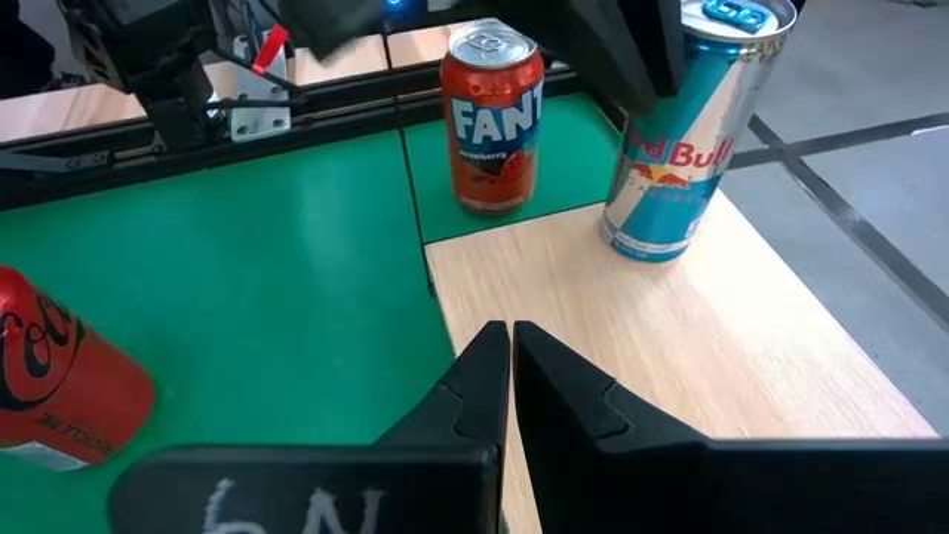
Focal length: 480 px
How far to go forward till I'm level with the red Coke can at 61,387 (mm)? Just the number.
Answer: 90
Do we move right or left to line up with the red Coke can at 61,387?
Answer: left
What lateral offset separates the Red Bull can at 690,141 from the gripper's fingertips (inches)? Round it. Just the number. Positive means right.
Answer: +3
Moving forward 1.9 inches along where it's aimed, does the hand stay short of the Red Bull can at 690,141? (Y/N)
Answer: Y
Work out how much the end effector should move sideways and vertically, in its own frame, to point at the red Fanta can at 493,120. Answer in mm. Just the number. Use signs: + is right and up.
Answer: [+2, +35]
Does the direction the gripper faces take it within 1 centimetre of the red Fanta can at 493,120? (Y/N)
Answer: N
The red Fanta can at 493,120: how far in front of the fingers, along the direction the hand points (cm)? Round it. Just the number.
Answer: 22
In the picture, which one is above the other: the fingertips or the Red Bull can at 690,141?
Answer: the Red Bull can at 690,141
